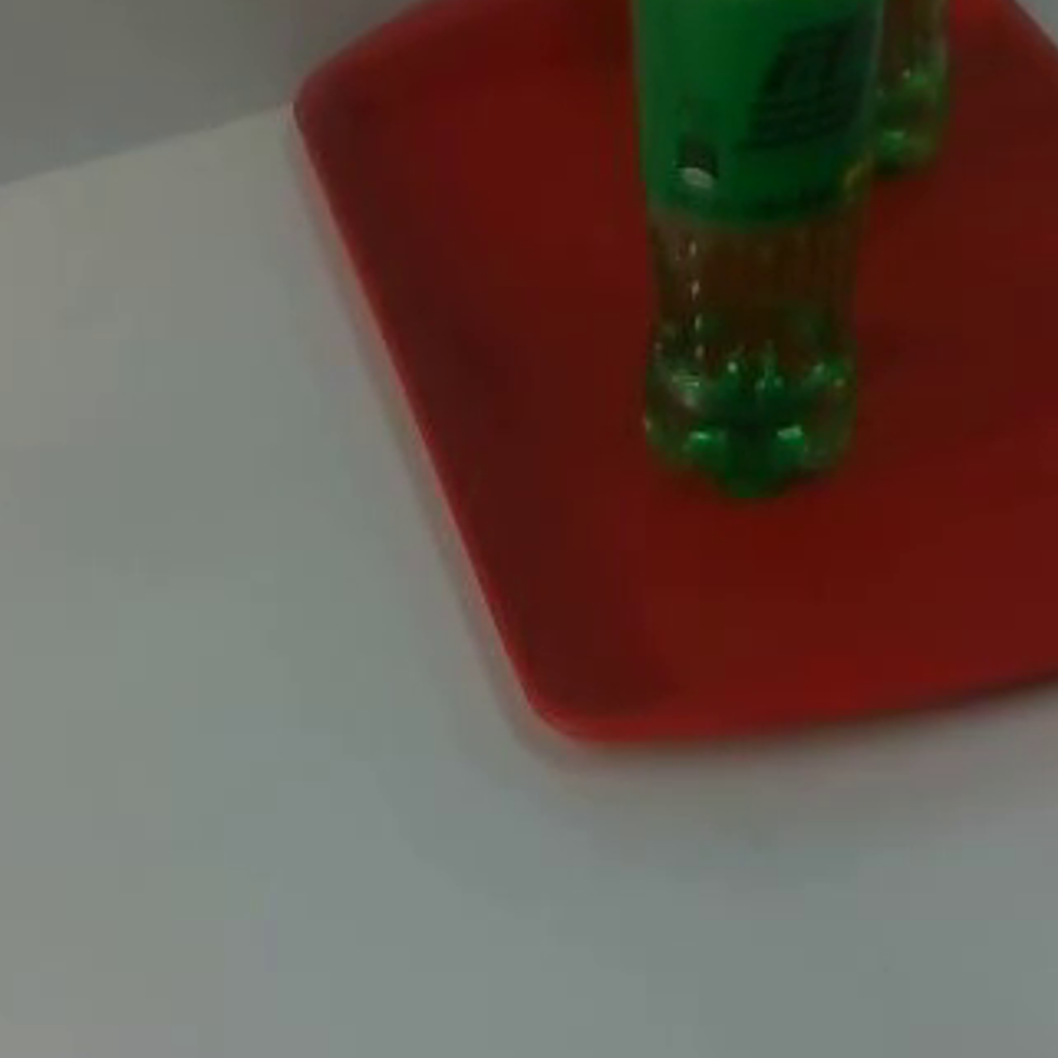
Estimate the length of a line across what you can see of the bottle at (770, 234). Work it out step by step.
True span ≈ 5.3 cm
Opposite edges: (654, 234), (858, 234)
Apparent span = 858 - 654 = 204 px
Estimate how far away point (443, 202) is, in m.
0.69
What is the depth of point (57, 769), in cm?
54.6
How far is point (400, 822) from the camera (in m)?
0.52
